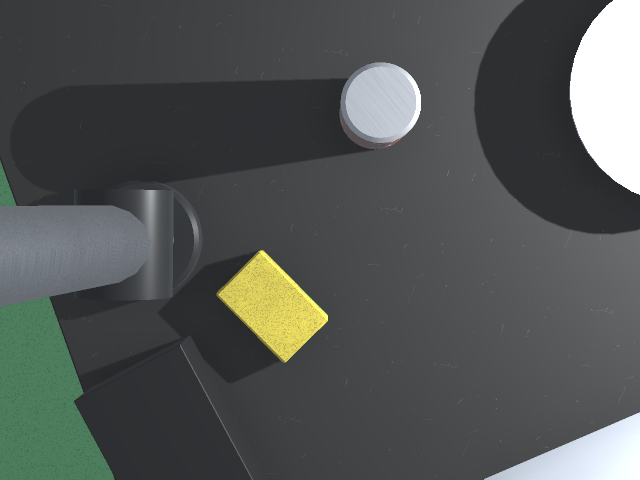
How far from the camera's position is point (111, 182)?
3.511 ft

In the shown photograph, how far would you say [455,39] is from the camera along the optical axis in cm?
106.3

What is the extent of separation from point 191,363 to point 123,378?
6.0 cm

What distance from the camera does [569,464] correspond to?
101.0cm

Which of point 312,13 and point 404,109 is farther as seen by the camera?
point 312,13

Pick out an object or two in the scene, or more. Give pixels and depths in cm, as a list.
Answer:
- sponge (272, 305): 104.5 cm

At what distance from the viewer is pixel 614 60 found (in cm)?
105.5

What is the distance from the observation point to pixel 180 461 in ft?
3.294

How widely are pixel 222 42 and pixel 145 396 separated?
0.329 meters

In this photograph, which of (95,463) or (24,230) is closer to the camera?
(24,230)

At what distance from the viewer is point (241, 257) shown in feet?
3.515

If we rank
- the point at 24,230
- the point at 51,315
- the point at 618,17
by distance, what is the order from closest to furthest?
the point at 24,230 < the point at 618,17 < the point at 51,315

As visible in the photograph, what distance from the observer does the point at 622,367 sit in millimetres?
1072

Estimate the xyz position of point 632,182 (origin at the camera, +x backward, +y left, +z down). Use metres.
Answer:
(-1.030, -0.278, -0.051)

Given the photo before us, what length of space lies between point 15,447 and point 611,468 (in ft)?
3.591

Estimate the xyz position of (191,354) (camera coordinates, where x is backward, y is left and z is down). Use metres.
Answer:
(-1.028, 0.114, 0.102)

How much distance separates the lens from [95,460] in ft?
5.829

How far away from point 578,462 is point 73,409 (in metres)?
0.980
